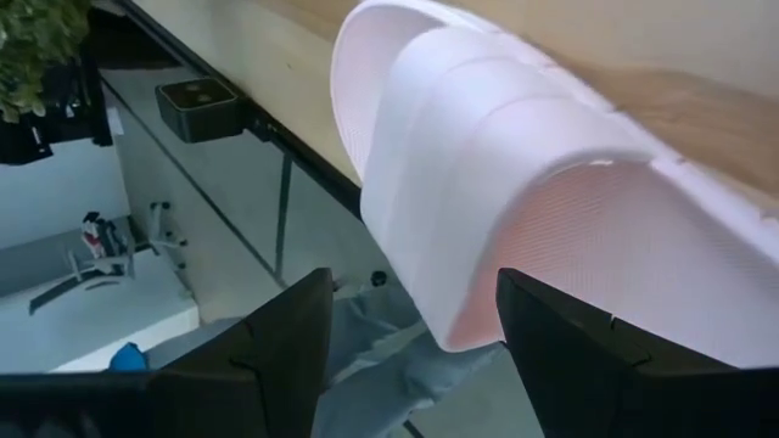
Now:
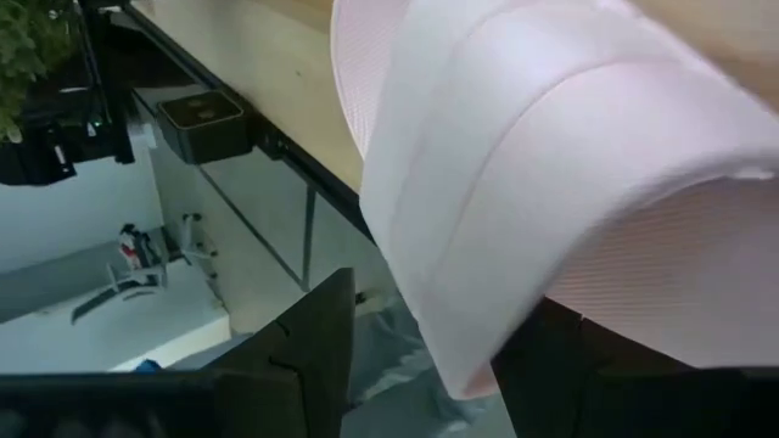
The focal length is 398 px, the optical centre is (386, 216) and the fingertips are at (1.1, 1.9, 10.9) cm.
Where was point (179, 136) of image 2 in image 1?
[178, 117]
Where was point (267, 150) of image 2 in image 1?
[256, 132]
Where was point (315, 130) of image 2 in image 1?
[303, 115]
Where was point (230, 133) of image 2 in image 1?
[224, 115]
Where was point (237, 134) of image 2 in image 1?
[230, 117]
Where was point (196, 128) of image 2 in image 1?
[194, 110]
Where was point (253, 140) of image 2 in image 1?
[244, 123]
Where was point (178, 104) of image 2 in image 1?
[176, 87]
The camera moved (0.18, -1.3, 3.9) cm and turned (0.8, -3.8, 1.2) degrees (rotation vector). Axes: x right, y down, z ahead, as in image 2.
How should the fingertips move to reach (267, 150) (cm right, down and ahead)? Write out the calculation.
Same point in image 1: (256, 132)
Lens distortion: small, but the point shifts too little to triangulate reliably
Depth ~ 27.1 cm
Right of the camera = (x - centre x) * depth / focal length = (267 - 386) * 27.1 / 398 = -8.1 cm
Down from the camera = (y - centre y) * depth / focal length = (150 - 216) * 27.1 / 398 = -4.5 cm
From the fingertips = (right, down, depth) - fingertips = (-8.1, -4.5, 27.1) - (1.1, 1.9, 10.9) = (-9.2, -6.4, 16.2) cm
Is that point where the fingertips would close? no
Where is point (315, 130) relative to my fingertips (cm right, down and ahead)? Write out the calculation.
Same point in image 1: (303, 115)
Lens distortion: small
With the camera's turn undone = (303, 115) rotated by (-0.8, 3.8, -1.2) degrees = (328, 123)
Shift in x = 328 - 315 = 13 px
Pixels from centre = 328 - 386 = -58 px
Depth = (focal length * move right - pixels from centre * move ahead) / shift = (398 * 0.18 - (-58) * 3.9) / 13 = (71.64 - (-226.2)) / 13 = 297.84 / 13 = 22.9 cm
Right of the camera = (x - centre x) * depth / focal length = (315 - 386) * 22.9 / 398 = -4.1 cm
Down from the camera = (y - centre y) * depth / focal length = (130 - 216) * 22.9 / 398 = -4.9 cm
From the fingertips = (right, down, depth) - fingertips = (-4.1, -4.9, 22.9) - (1.1, 1.9, 10.9) = (-5.2, -6.8, 12.0) cm
Is that point where the fingertips would close? no
